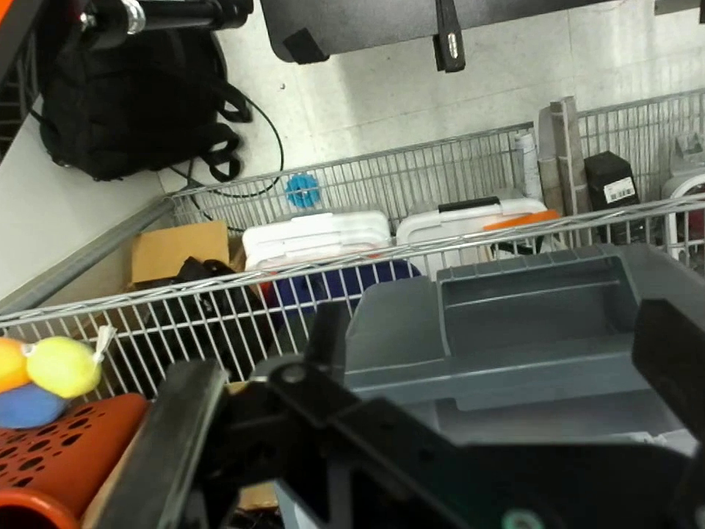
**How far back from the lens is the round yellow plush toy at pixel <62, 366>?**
The camera is 65.0 cm from the round yellow plush toy at pixel <62, 366>.

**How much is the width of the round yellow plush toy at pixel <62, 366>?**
I'd estimate 8.7 cm.

